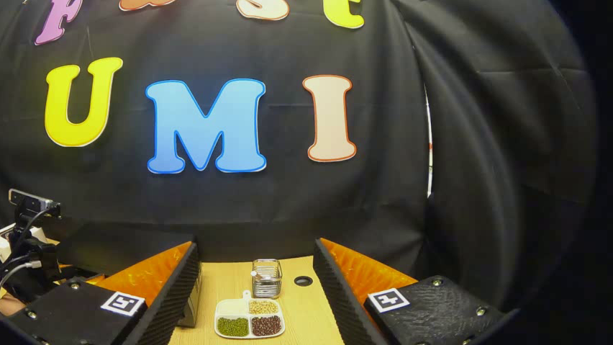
the spot at pixel (319,73) minus the spot at pixel (141,158) depth: 156 mm
depth at the spot at pixel (76,246): 439 mm
the spot at pixel (378,251) depth (from camera): 849 mm
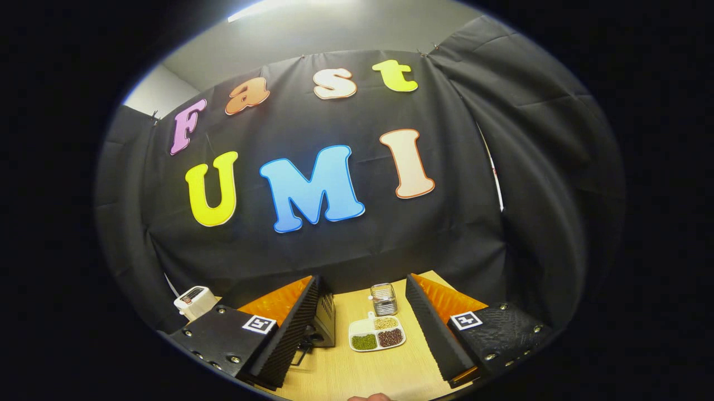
depth at the spot at pixel (304,259): 624 mm
the spot at pixel (264,109) depth (from camera): 578 mm
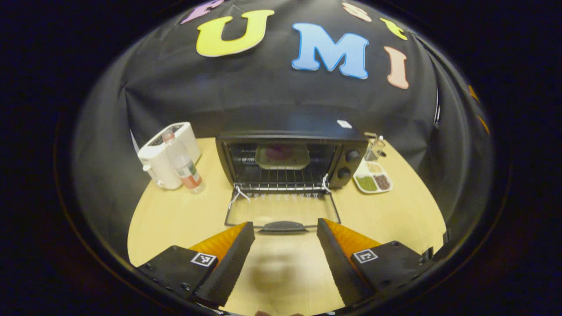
depth at the spot at pixel (318,254): 227 mm
the spot at pixel (185,213) depth (from camera): 294 mm
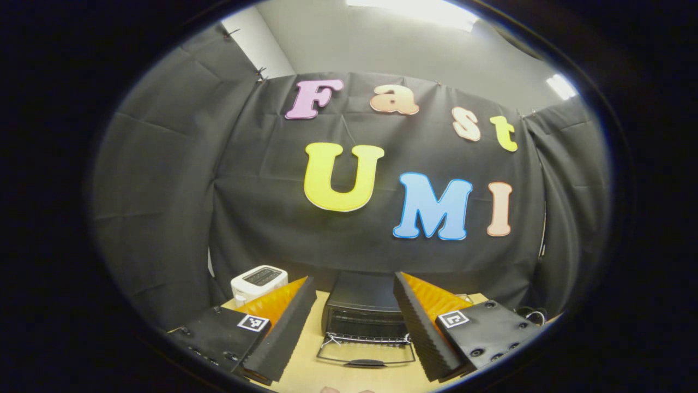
depth at the spot at pixel (348,77): 820 mm
the spot at pixel (494,225) depth (from camera): 640 mm
